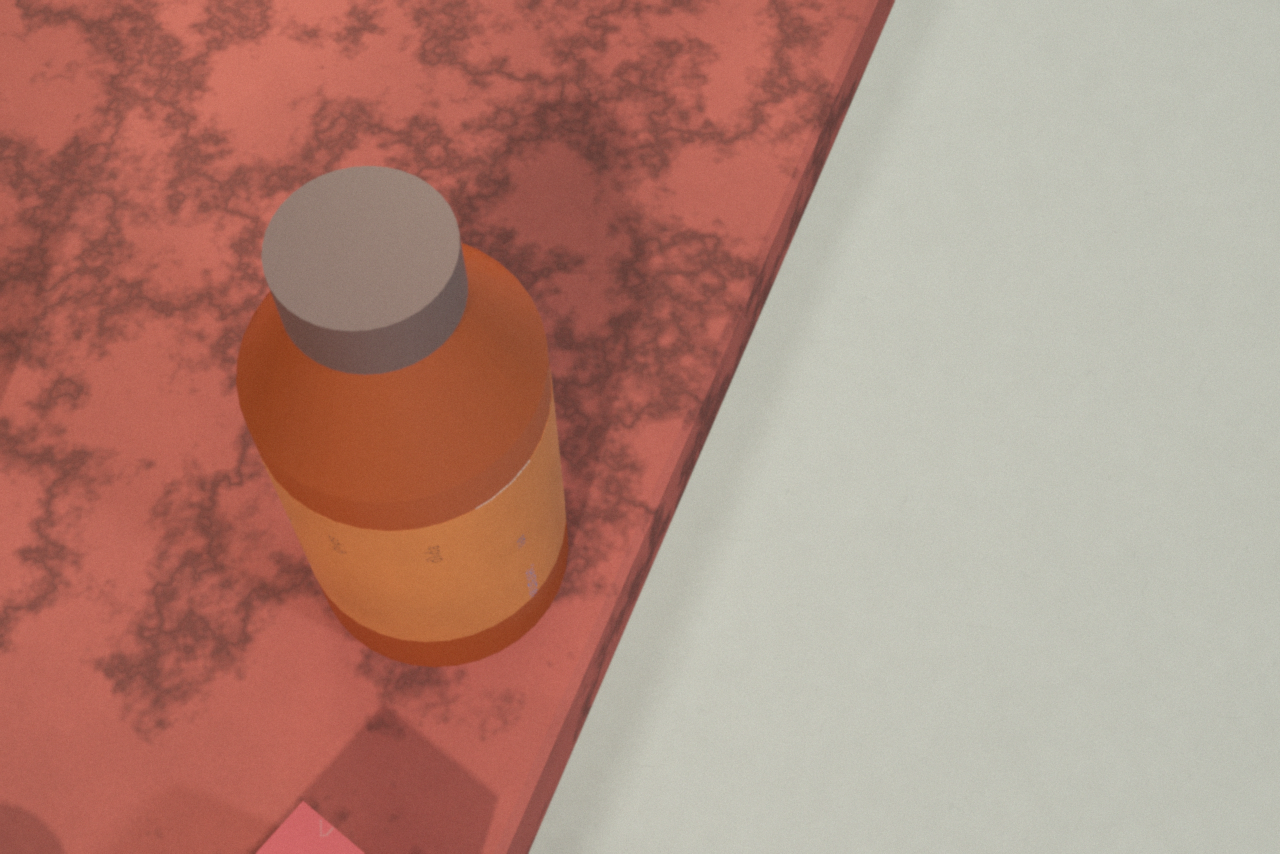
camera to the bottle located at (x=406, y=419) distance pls 26.4 cm
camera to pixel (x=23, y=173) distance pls 40.0 cm
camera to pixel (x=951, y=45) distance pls 147.6 cm
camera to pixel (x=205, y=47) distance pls 41.8 cm
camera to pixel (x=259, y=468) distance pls 36.3 cm
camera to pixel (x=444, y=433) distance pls 26.8 cm
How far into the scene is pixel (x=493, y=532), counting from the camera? 29.5 cm
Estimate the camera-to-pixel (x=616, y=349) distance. 37.6 cm
